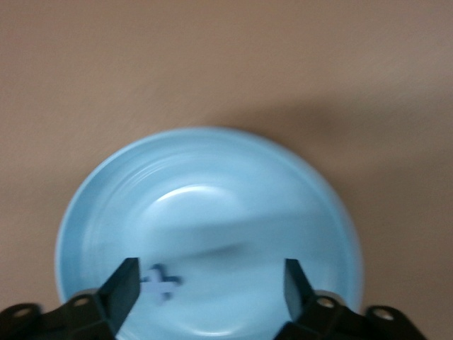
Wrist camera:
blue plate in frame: Yes.
